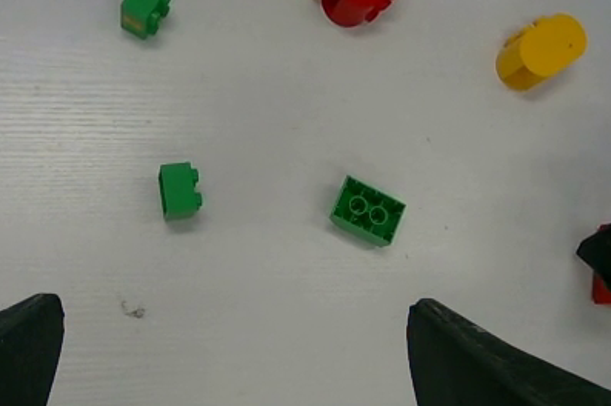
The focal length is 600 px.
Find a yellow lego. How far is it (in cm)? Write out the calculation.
Position in the image: (547, 45)
Opposite edges: (499, 76), (580, 26)
Size in pixels = sqrt((580 - 499)^2 + (76 - 26)^2) = 95 px
Real size ≈ 6.9 cm
Distance from the camera = focal length * real size / size in pixels = 600 * 6.9 / 95 = 43.6 cm
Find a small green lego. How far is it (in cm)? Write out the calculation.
Position in the image: (182, 199)
Opposite edges: (176, 163), (184, 218)
Size in pixels = sqrt((184 - 176)^2 + (218 - 163)^2) = 56 px
Real size ≈ 3.5 cm
Distance from the camera = focal length * real size / size in pixels = 600 * 3.5 / 56 = 37.5 cm
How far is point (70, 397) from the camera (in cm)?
37.8
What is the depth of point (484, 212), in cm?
45.3
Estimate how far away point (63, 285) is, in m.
0.386
